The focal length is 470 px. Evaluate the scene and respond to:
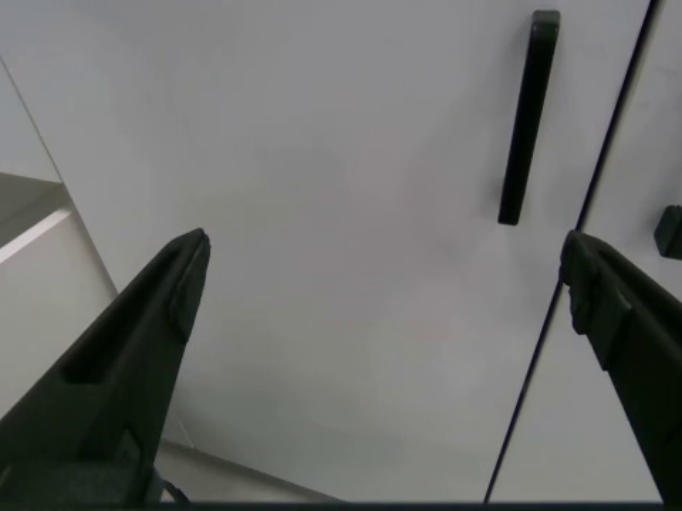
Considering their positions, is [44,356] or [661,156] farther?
[44,356]

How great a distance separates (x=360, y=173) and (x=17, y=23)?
0.780ft

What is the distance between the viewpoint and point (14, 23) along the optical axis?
0.296m

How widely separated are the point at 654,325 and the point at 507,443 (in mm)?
351

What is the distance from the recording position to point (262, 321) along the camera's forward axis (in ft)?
1.332

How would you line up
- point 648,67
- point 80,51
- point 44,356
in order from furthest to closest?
1. point 44,356
2. point 80,51
3. point 648,67

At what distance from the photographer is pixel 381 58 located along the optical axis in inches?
8.98

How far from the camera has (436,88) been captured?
0.747 feet

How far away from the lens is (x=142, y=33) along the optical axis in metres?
0.267

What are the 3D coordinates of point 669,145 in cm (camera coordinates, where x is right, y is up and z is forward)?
(15.5, 5.2, 21.0)

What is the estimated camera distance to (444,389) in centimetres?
37.6

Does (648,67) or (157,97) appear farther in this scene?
(157,97)

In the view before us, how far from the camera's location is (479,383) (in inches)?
14.02

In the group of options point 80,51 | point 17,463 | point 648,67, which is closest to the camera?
point 17,463

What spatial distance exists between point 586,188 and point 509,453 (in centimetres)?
26.6

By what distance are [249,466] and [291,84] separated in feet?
1.816

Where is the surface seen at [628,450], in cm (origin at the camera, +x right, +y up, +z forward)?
(21.9, -14.9, 34.0)

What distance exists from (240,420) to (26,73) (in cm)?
41.1

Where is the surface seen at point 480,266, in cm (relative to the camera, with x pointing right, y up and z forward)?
(8.8, -0.7, 28.6)

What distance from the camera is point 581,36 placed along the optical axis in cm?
19.4

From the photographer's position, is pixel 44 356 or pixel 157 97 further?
pixel 44 356

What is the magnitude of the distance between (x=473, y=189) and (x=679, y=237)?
102 millimetres

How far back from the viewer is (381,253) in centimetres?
30.8
